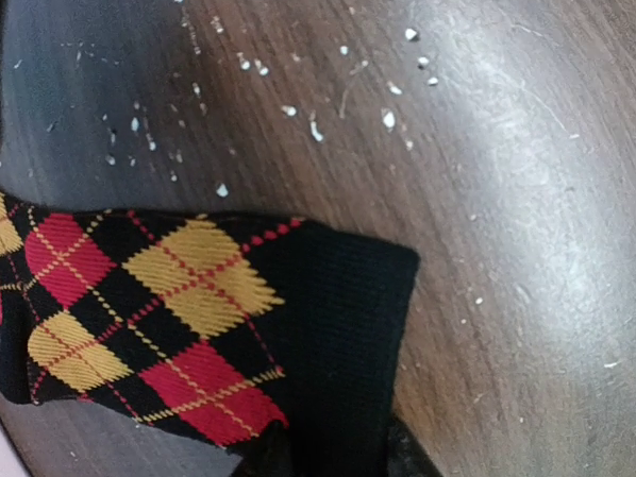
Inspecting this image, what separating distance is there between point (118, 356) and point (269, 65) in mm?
104

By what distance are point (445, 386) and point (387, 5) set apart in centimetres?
10.3

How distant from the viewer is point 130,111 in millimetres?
102

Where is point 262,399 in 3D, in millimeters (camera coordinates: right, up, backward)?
(-16, -46, -94)

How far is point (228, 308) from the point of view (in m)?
0.09

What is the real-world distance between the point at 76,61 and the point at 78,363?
0.383ft

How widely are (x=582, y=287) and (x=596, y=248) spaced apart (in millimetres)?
11

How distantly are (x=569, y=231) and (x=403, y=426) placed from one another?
0.07 m

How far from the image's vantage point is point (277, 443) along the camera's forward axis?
7.7 centimetres

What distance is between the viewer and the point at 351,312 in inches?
3.31

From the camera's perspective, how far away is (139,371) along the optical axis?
4.06 inches

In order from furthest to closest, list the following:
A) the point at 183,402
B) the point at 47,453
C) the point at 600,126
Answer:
1. the point at 47,453
2. the point at 183,402
3. the point at 600,126

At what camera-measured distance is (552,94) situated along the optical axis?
0.07m

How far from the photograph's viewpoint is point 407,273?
0.09m

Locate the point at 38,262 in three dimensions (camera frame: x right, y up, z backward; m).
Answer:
(-0.108, -0.008, -0.109)

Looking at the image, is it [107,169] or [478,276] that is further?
[107,169]

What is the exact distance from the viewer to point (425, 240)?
0.09 meters

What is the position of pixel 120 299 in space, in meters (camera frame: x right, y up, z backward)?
(-0.063, -0.019, -0.102)

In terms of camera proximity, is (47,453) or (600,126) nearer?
(600,126)

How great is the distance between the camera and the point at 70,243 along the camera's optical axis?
0.11 meters

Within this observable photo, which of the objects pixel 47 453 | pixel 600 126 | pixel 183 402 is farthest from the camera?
pixel 47 453

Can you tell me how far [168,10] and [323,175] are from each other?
0.263 feet
